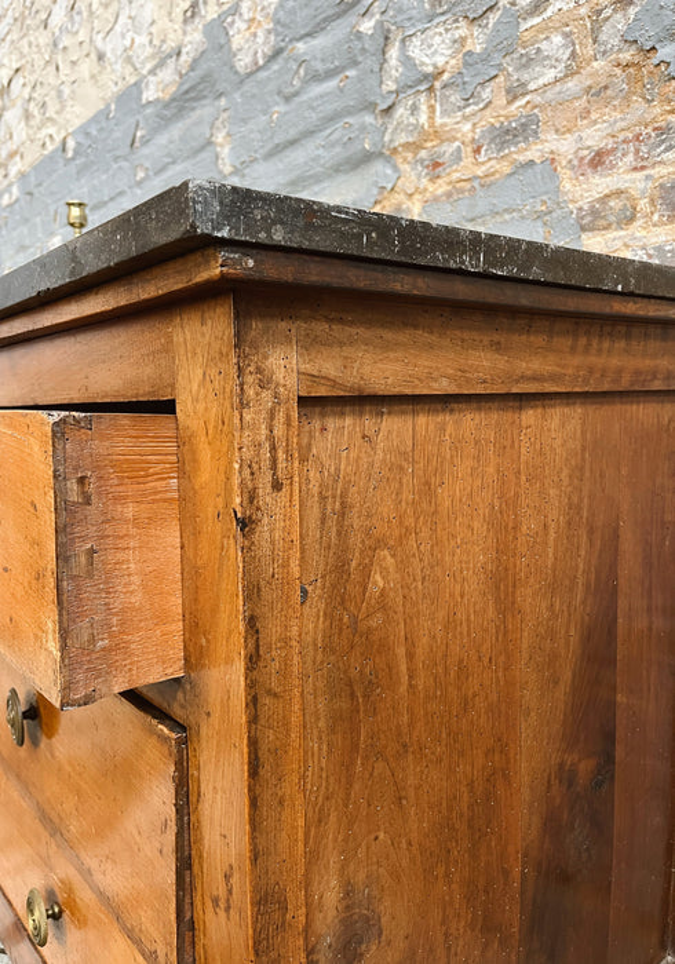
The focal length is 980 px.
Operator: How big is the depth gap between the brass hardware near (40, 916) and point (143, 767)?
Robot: Approx. 122 mm.
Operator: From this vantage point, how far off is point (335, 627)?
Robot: Approx. 568 mm.
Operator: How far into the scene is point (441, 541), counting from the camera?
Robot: Approx. 616 mm.
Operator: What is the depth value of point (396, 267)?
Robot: Approx. 540 mm.
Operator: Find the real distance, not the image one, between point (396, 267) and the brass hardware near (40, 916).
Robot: Approx. 523 mm.
